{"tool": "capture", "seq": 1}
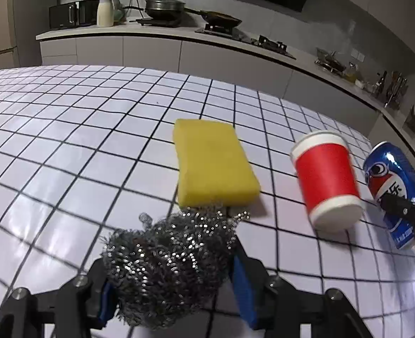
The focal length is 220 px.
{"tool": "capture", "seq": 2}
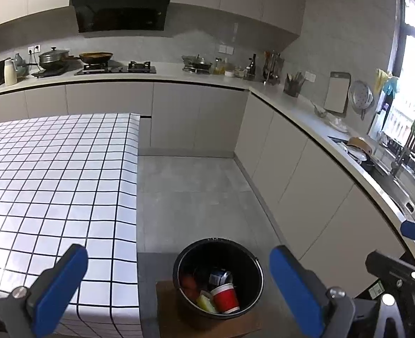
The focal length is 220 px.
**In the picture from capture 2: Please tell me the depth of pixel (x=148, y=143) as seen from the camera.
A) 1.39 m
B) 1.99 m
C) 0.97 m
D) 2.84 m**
B) 1.99 m

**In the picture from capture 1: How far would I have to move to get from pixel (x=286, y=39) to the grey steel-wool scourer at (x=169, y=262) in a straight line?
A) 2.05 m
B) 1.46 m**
A) 2.05 m

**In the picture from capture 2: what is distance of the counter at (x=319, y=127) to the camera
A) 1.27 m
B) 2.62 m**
A) 1.27 m

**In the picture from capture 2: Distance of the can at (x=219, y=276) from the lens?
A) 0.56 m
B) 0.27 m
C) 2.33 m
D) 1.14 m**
A) 0.56 m

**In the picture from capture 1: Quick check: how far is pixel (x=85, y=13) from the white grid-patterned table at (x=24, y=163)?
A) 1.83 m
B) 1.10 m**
A) 1.83 m

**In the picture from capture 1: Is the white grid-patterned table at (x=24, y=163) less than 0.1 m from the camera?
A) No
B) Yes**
A) No

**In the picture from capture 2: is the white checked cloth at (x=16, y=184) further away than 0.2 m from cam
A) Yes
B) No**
A) Yes

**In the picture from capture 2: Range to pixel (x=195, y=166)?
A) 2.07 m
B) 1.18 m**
A) 2.07 m

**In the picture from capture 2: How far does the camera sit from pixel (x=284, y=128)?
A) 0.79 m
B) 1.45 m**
B) 1.45 m

